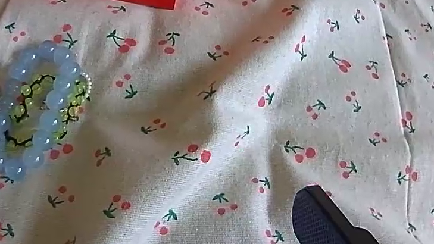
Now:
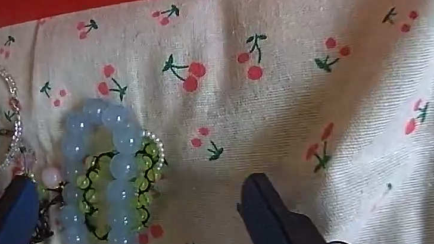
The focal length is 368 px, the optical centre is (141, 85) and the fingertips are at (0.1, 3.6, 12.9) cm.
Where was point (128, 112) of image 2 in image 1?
[73, 56]
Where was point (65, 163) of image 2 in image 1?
[7, 83]
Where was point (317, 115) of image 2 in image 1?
[203, 80]
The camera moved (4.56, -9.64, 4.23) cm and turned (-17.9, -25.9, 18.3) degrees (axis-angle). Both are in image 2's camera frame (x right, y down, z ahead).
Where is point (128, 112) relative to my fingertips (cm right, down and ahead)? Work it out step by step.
In image 1: (73, 56)
Lens distortion: small
Corrected for the turn = (73, 56) rotated by (17.9, 25.9, -18.3) degrees = (216, -71)
Disparity in y = -71 - 112 = -183 px
Pixels from centre = -71 - 85 = -156 px
Depth = (focal length · move down - pixels from centre · move ahead) / disparity = (368 · (-9.64) - (-156) · 4.23) / (-183) = (-3547.52 - (-659.88)) / (-183) = -2887.64 / (-183) = 15.8 cm
Right of the camera = (x - centre x) · depth / focal length = (128 - 141) · 15.8 / 368 = -0.6 cm
Down from the camera = (y - centre y) · depth / focal length = (112 - 85) · 15.8 / 368 = 1.2 cm
Offset = (right, down, depth) - fingertips = (-0.6, 1.2, 15.8) - (0.1, 3.6, 12.9) = (-0.7, -2.4, 2.9) cm
Between the fingers? no
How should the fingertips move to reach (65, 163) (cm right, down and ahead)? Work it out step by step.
In image 1: (7, 83)
Lens distortion: small
Corrected for the turn = (7, 83) rotated by (17.9, 25.9, -18.3) degrees = (163, -17)
Disparity in y = -17 - 163 = -180 px
Pixels from centre = -17 - 85 = -102 px
Depth = (focal length · move down - pixels from centre · move ahead) / disparity = (368 · (-9.64) - (-102) · 4.23) / (-180) = (-3547.52 - (-431.46)) / (-180) = -3116.06 / (-180) = 17.3 cm
Right of the camera ≈ -3.7 cm
Down from the camera ≈ 3.8 cm
Offset = (right, down, depth) - fingertips = (-3.7, 3.8, 17.3) - (0.1, 3.6, 12.9) = (-3.8, 0.2, 4.4) cm
Between the fingers? no
